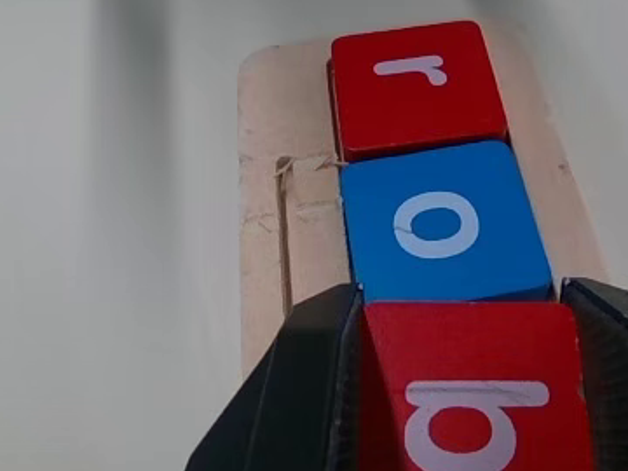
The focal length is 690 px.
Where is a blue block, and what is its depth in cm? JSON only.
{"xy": [442, 227], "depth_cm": 11.6}
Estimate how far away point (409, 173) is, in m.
0.122
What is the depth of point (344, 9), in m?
0.161
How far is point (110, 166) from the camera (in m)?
0.140
